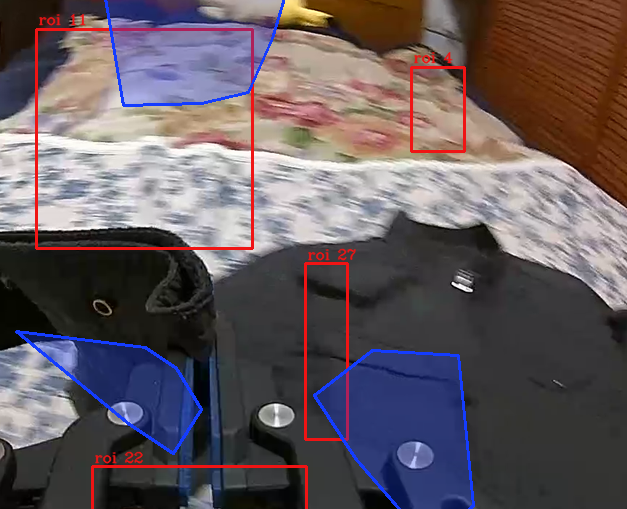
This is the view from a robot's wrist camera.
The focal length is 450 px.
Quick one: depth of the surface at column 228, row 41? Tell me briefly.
About 1.117 m.
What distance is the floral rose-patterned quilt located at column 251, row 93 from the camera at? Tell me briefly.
About 0.864 m.
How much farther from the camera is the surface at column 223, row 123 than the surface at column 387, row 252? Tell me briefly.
That's about 0.238 m.
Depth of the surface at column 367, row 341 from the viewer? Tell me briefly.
Looks like 0.346 m.
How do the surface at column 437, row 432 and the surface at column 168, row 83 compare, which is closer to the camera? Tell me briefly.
Pretty sure it's the surface at column 437, row 432.
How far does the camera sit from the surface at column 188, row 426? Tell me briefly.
About 0.080 m from the camera.
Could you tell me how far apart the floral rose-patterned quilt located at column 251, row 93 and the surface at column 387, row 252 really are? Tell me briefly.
Just about 0.554 m.
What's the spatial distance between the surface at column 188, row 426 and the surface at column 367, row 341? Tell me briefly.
I get 0.276 m.
